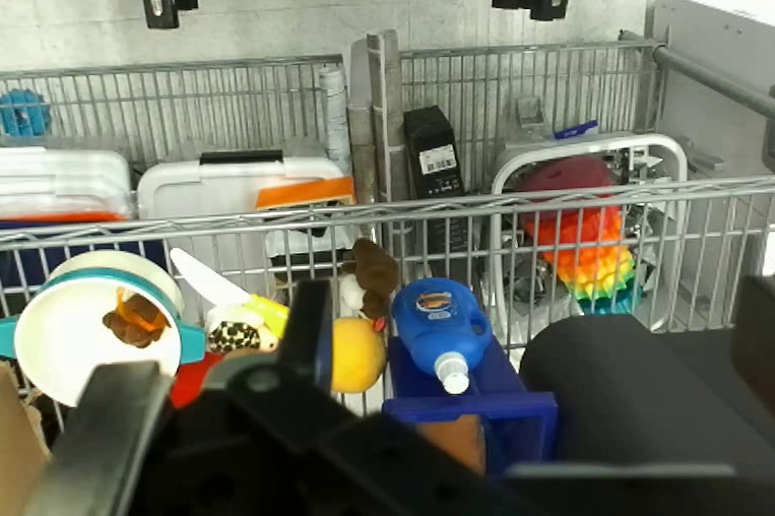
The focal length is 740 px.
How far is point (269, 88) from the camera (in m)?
1.194
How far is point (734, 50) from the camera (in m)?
1.029
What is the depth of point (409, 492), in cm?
8.4
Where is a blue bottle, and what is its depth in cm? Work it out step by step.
Location: (443, 327)
Edge pixels: (408, 352), (482, 313)
Size in pixels = √((482 - 408)² + (352 - 313)²) = 84 px
Actual size ≈ 6.9 cm
Distance = focal length × actual size / size in pixels = 740 × 6.9 / 84 = 60.8 cm
